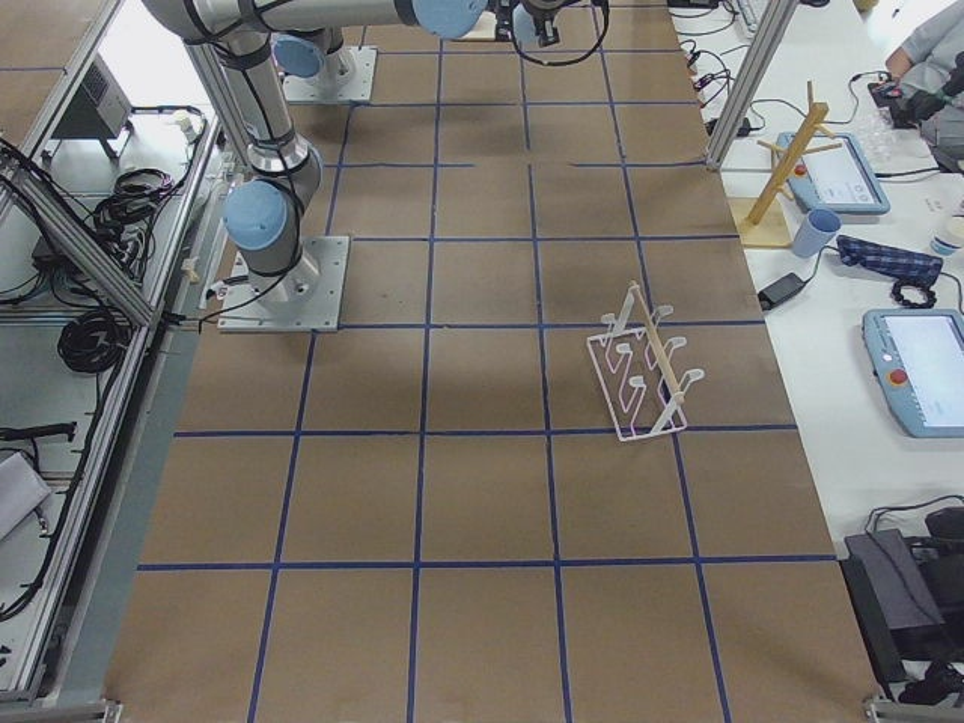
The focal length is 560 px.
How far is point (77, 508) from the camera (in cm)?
165.4
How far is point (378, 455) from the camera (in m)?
1.04
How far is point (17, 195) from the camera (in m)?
1.41
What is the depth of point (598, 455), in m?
1.04
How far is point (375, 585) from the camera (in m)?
0.93
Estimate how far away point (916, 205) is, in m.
1.45
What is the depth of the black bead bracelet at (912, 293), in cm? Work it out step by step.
True size ~ 9.6 cm
Edges: (890, 293), (933, 293)
Apparent size = 933 - 890 = 43 px
Depth = focal length * true size / apparent size = 560 * 9.6 / 43 = 125.0 cm
